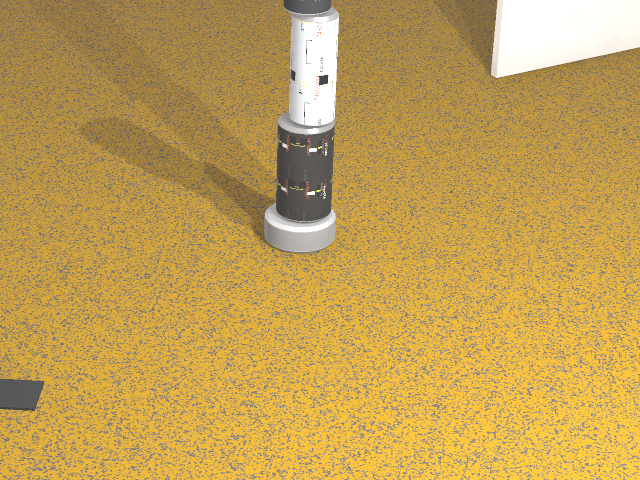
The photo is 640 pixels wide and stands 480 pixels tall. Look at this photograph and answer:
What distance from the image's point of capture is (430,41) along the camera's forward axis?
8.307 ft

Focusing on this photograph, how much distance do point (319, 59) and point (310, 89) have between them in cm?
3.7

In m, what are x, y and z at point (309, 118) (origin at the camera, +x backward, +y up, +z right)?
(-1.831, 0.138, -0.012)

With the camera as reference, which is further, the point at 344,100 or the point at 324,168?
the point at 344,100

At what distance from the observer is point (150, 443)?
61.20 inches

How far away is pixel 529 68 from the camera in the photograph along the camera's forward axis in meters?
2.427

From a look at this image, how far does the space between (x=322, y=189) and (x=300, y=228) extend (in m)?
0.053

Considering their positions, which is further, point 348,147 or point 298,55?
point 348,147

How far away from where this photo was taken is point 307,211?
188.3cm

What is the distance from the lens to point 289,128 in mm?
1842

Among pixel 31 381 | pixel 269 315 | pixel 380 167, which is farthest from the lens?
pixel 380 167

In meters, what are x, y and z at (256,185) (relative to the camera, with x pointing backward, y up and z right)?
(-2.059, 0.070, -0.081)

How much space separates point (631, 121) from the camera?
228.1 cm

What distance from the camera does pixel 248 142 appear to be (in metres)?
2.174

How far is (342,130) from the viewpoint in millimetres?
2220

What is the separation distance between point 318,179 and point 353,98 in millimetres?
474

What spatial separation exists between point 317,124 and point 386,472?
18.65 inches
